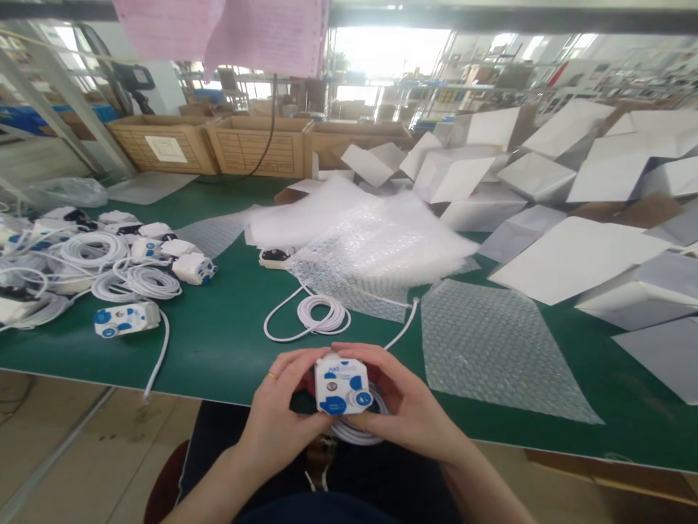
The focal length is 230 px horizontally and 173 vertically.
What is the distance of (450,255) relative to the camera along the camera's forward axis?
1.288 ft

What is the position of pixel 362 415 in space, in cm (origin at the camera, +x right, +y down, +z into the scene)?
(1.2, 19.7, 22.2)

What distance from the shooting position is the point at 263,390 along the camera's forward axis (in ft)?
0.736

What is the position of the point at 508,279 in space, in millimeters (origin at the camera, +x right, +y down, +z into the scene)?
(282, 42, 462)

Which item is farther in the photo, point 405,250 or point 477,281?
point 477,281

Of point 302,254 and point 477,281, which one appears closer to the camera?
point 302,254

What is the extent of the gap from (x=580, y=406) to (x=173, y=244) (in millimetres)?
672

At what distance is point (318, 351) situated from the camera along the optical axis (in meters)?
0.247

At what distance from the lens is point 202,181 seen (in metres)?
0.816

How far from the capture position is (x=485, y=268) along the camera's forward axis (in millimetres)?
536

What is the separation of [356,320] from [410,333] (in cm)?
8.7

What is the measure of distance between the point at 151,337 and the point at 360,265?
0.353 meters

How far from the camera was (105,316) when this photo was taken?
269 mm

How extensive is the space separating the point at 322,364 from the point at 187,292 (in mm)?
312

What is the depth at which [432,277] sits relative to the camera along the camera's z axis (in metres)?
0.417

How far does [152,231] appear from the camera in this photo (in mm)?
409

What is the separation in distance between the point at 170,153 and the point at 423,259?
0.898 metres

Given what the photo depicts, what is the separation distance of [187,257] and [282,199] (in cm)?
33.1

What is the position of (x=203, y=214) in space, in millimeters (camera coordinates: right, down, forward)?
(-677, -294, 992)

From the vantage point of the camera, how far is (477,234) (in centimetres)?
67.2
